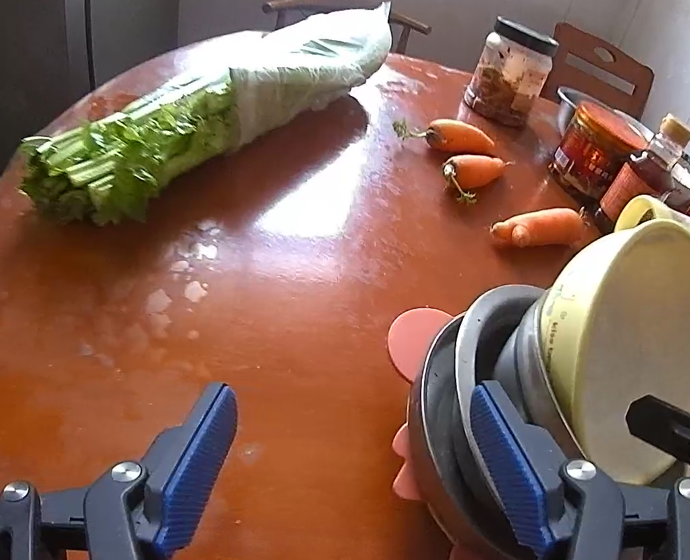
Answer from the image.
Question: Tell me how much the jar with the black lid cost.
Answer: I can't tell its price from the photo.

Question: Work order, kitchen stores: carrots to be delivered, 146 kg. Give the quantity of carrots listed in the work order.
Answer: The work order lists 146 kg of carrots.

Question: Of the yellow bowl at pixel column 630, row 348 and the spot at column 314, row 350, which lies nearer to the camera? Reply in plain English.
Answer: Looking at the yellow bowl at pixel column 630, row 348 and the spot at column 314, row 350, the camera sits closer to the yellow bowl at pixel column 630, row 348.

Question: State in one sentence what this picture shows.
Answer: A gripper is held over a glossy reddish-brown table with vegetables, jars, a bottle and a stack of bowls on it.

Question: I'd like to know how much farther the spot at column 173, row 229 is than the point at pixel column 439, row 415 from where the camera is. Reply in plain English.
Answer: The spot at column 173, row 229 is more remote from the camera than the point at pixel column 439, row 415 by 11.3 centimeters.

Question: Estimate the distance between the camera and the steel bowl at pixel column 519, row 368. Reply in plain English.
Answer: Relative to the camera, the steel bowl at pixel column 519, row 368 sits at a depth of 14.1 centimeters.

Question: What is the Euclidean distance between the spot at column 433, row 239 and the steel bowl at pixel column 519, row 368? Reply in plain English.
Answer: The estimated distance from the steel bowl at pixel column 519, row 368 to the spot at column 433, row 239 is 17.9 centimeters.

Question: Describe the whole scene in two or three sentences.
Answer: A round, shiny wooden table holds a leafy green bunch of celery partly wrapped in plastic, three carrots, and some jars and a bottle toward the right. A stack of metal and yellow bowls leans at the lower right, near a pink item with rounded edges. Two blue-padded gripper fingers reach in from the bottom, and wooden chairs stand behind the table.

